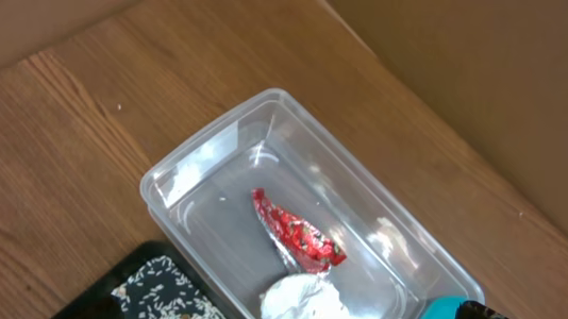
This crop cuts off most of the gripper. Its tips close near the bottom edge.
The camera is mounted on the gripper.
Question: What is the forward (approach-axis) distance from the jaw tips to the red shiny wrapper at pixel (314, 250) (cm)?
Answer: 26.1 cm

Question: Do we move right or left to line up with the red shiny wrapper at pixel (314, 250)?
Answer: right

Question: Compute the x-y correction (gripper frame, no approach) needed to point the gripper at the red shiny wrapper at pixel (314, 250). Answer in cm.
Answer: right 2.8 cm; down 16.5 cm

